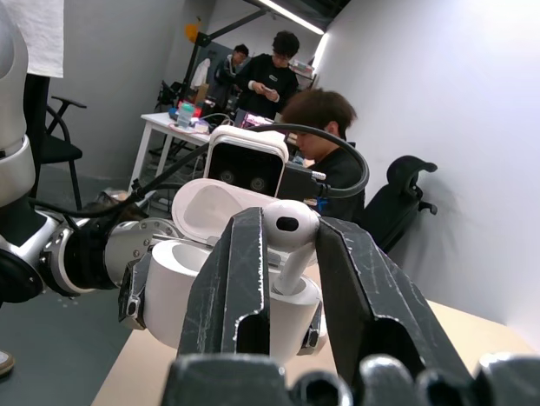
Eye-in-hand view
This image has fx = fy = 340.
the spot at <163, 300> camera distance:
12 cm.
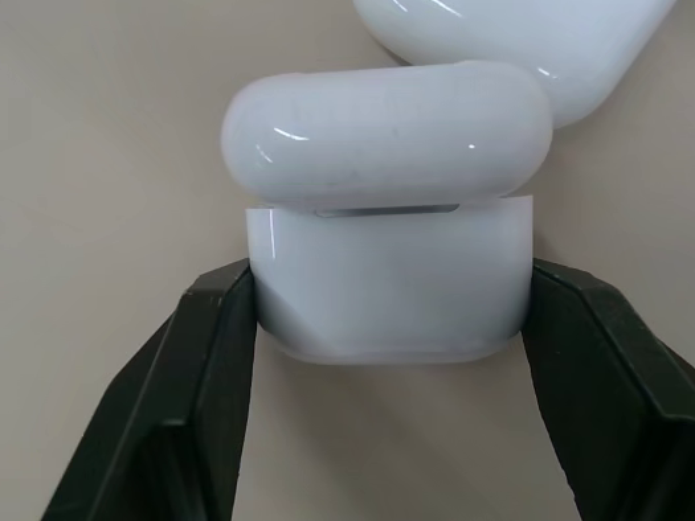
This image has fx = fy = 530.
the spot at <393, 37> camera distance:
9 cm.
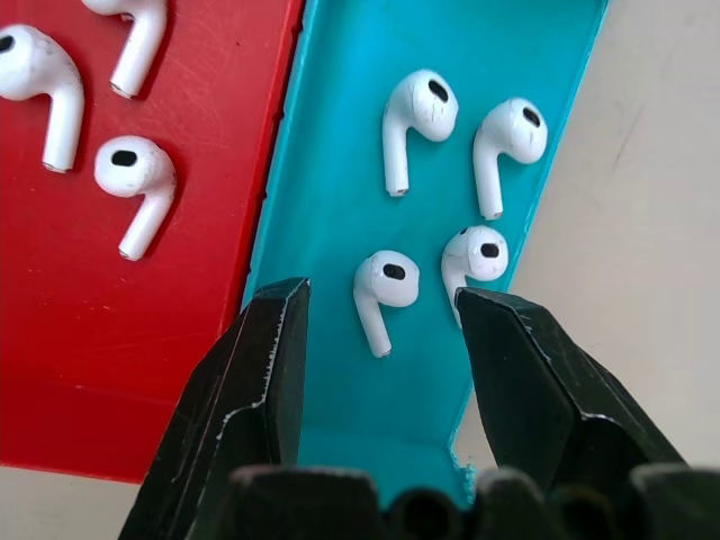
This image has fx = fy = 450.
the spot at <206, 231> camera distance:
12 cm.
